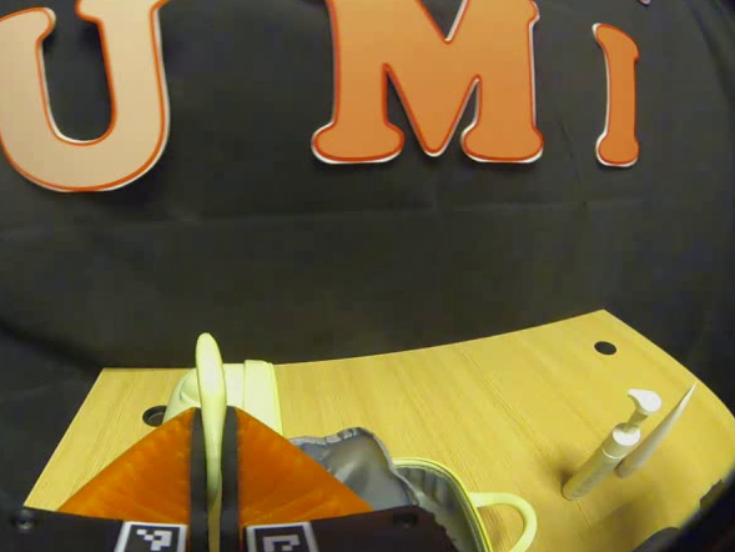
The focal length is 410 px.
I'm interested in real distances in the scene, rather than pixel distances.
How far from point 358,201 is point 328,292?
0.282 feet

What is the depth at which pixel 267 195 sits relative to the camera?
0.805 ft

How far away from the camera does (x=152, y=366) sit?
311 mm

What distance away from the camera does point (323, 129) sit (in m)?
0.226

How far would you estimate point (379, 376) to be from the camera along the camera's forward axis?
1.126ft

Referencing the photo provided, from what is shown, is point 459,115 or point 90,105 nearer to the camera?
point 90,105

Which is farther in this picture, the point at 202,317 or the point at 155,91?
the point at 202,317

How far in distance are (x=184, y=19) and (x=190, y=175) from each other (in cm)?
11.3

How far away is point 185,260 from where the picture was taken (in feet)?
0.849

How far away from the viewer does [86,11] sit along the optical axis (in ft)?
0.467

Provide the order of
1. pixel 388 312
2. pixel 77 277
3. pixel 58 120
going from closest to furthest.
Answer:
1. pixel 58 120
2. pixel 77 277
3. pixel 388 312

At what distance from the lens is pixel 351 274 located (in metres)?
0.301

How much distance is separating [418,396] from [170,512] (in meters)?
0.268

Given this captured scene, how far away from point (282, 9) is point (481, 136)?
0.512 ft

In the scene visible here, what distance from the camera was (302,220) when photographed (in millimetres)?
263

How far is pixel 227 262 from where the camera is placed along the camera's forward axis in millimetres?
269

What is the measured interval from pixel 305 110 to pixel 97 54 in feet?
0.444

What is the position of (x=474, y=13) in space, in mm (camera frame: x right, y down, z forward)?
(92, -182, 204)

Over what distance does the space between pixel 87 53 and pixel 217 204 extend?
14.3cm

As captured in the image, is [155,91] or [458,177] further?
[458,177]

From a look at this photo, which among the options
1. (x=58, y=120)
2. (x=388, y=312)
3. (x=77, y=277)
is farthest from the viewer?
(x=388, y=312)

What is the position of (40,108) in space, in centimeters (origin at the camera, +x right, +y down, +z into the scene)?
(-19.5, -12.3, 16.6)

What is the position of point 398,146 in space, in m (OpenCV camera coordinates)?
(0.024, -0.091, 0.245)
